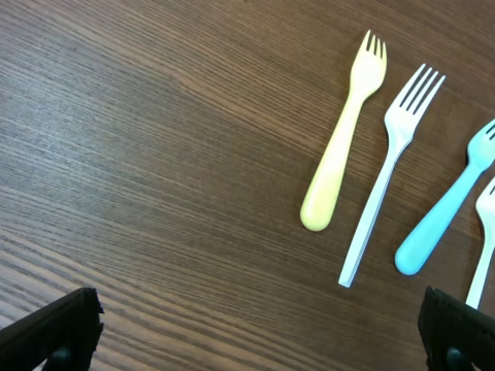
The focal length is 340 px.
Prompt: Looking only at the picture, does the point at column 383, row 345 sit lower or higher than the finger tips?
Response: lower

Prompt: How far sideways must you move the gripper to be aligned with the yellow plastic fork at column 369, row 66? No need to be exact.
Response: 80 millimetres right

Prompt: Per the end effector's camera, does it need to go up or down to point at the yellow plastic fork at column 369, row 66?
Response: up

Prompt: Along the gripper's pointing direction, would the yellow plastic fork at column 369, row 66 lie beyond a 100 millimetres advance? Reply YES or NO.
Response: YES

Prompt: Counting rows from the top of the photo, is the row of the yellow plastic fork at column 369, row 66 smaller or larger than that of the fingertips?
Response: smaller

